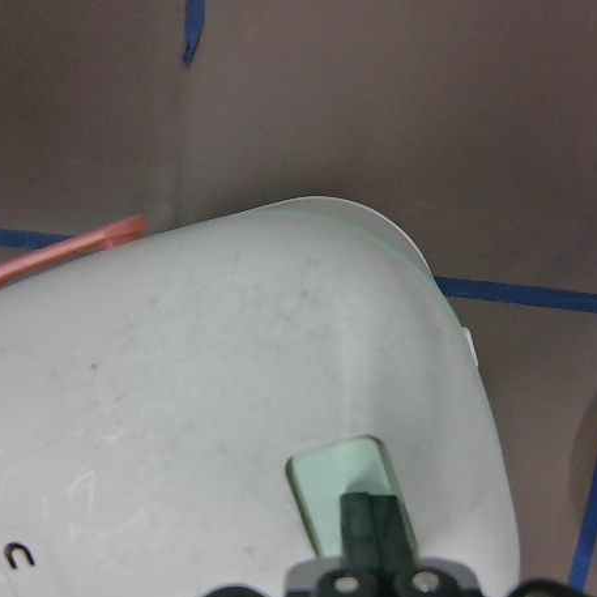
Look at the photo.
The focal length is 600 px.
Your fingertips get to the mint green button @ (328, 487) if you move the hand 1.1 centimetres to the left, 1.5 centimetres up and 0.4 centimetres back.
